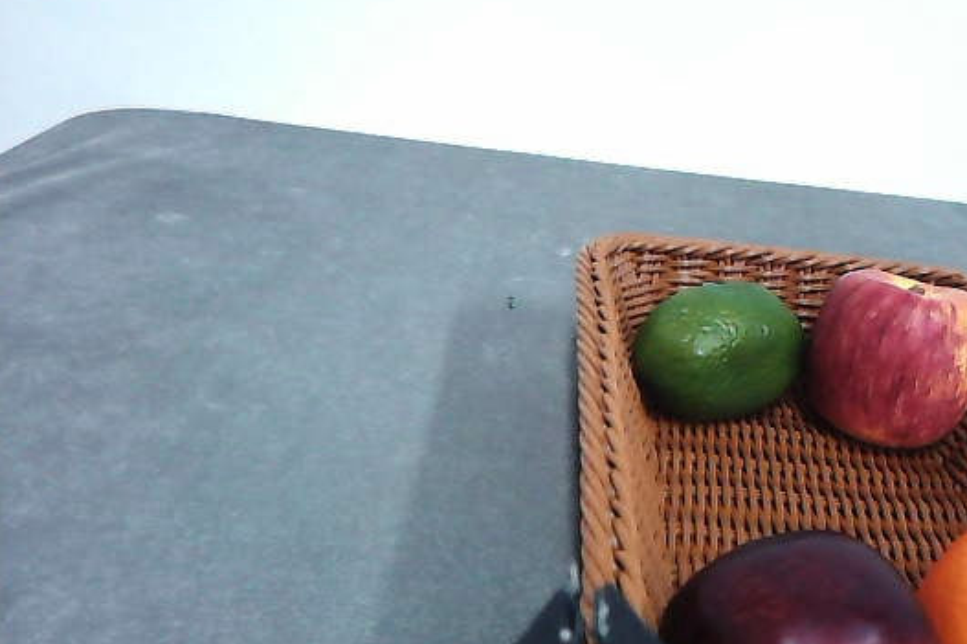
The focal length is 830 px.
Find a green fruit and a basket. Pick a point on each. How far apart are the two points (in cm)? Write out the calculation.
Green fruit: pixel (714, 356), depth ≈ 33.3 cm
Basket: pixel (674, 494), depth ≈ 31.8 cm
Offset in the image plane ≈ 5.6 cm
Depth offset = 33.3 − 31.8 = 1.5 cm
Straight-line distance = √(offset in the image plane² + depth offset²) = √(5.6² + 1.5²) = 5.8 cm
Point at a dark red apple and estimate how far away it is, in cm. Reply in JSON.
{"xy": [800, 632], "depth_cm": 19.1}
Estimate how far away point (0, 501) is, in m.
0.288
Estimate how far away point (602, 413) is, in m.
0.264
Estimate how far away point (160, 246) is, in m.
0.471
